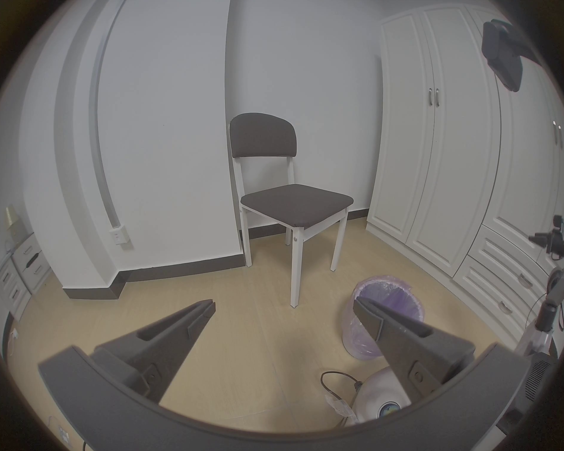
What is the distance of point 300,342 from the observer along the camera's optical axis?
498 mm

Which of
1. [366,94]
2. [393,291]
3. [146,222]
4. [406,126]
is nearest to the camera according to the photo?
[393,291]

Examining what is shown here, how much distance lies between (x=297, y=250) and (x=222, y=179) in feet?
1.505

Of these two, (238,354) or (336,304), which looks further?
(336,304)

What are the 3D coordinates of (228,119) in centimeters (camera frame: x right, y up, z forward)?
(-31.2, 62.0, 75.6)

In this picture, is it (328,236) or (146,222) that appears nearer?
(146,222)

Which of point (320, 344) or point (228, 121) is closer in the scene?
point (320, 344)

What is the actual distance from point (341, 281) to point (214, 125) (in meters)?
0.968

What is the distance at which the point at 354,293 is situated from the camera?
42.8cm

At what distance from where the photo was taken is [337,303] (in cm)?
65.4

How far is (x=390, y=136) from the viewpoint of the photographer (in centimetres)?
83.4

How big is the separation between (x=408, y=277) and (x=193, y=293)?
4.039 ft

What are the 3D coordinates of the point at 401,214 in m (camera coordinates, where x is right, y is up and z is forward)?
(0.834, 0.078, 0.904)

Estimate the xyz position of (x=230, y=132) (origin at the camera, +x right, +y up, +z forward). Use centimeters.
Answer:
(-21.4, 38.7, 55.9)

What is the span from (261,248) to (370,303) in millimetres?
1001

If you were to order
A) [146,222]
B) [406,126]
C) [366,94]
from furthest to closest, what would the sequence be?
[366,94]
[406,126]
[146,222]

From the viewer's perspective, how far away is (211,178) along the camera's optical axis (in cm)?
63.3

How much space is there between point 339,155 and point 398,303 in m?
1.062

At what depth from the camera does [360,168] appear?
3.992ft

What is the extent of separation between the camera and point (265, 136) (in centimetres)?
64.8

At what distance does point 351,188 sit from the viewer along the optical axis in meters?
1.280

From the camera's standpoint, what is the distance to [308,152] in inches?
39.89

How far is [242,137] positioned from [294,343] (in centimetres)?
85.2
